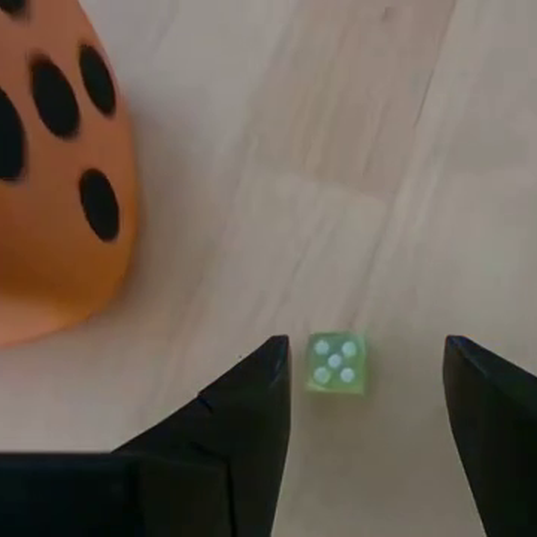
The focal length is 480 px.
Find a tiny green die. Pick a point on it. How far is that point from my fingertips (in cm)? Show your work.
Where the fingertips would meet: at (362, 358), depth ≈ 11.0 cm
Tiny green die: at (336, 363), depth ≈ 12.6 cm
Ahead = object depth − fingertip depth = 12.6 − 11.0 = 1.6 cm
Right of the fingertips ≈ -0.5 cm
Down from the fingertips ≈ 0.4 cm
Straight-line distance = √(ahead² + right² + down²) = √(1.6² + (-0.5)² + 0.4²) = 1.7 cm
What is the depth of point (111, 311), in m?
0.13
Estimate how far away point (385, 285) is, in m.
0.14
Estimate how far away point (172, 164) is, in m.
0.14
